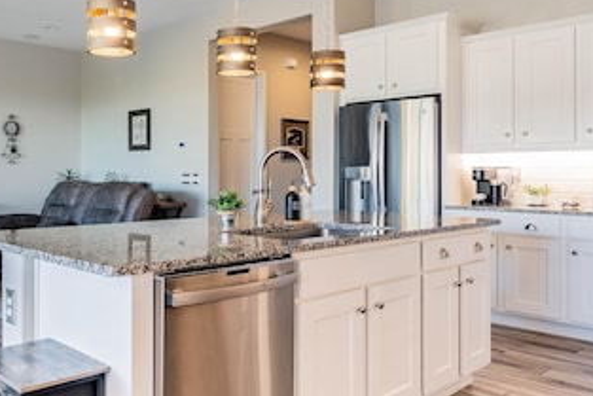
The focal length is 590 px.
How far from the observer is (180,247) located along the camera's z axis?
2.02m

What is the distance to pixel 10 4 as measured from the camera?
6.00 meters

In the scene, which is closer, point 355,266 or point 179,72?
point 355,266

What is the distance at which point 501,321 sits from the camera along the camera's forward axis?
5.03 meters

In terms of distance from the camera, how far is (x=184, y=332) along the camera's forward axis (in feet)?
5.87

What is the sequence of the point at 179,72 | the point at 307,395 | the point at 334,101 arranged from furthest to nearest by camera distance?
the point at 179,72 → the point at 334,101 → the point at 307,395

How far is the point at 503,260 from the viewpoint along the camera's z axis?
4.84 metres

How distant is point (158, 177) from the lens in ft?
24.1

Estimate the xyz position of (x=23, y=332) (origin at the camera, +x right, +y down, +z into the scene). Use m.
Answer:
(-1.02, 0.51, 2.07)

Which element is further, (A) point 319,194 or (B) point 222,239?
(A) point 319,194

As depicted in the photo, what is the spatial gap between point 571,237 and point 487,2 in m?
2.16

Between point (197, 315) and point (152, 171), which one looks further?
point (152, 171)

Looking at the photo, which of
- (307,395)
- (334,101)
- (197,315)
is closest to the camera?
(197,315)

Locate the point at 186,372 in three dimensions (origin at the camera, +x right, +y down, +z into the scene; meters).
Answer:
(-0.35, 0.54, 1.81)

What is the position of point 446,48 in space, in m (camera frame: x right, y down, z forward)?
(1.16, -1.21, 5.02)

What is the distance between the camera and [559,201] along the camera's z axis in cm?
512

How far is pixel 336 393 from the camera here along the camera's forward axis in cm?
243

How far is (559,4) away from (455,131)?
49.4 inches

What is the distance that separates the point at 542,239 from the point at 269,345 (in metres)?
3.18

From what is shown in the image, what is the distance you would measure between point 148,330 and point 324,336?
2.75 ft

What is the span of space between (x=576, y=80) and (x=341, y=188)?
1.96 m

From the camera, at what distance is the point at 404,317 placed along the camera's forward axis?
2806 mm

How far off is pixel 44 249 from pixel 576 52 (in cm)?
418
